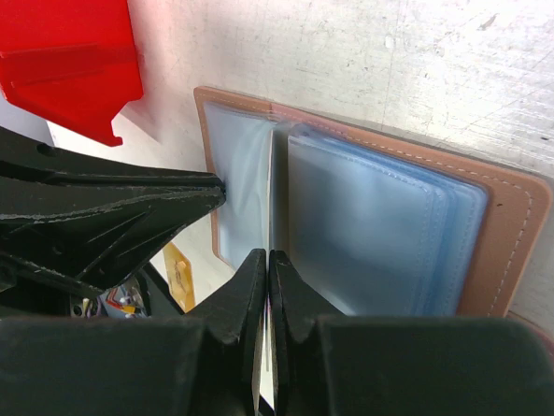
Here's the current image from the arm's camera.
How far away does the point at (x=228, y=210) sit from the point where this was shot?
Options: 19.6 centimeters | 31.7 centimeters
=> 19.6 centimeters
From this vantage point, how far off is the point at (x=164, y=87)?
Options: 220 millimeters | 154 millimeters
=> 220 millimeters
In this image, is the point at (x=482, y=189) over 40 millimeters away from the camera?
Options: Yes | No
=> Yes
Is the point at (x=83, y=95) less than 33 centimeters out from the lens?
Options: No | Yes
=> Yes
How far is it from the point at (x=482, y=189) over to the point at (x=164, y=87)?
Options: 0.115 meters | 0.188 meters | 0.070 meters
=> 0.188 meters
